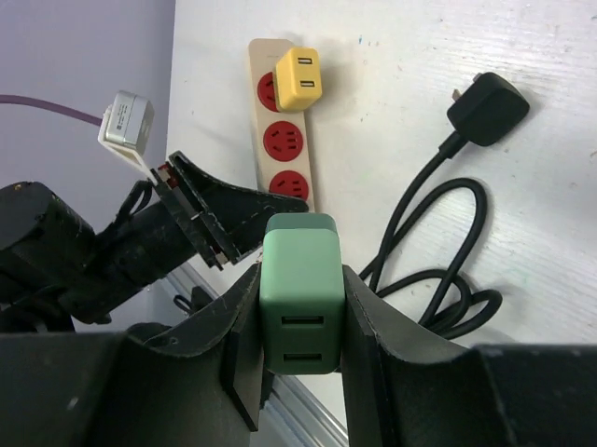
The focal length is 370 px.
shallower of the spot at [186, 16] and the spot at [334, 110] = the spot at [334, 110]
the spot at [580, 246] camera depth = 20.6cm
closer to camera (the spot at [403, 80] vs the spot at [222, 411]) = the spot at [222, 411]
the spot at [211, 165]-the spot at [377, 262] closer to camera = the spot at [377, 262]
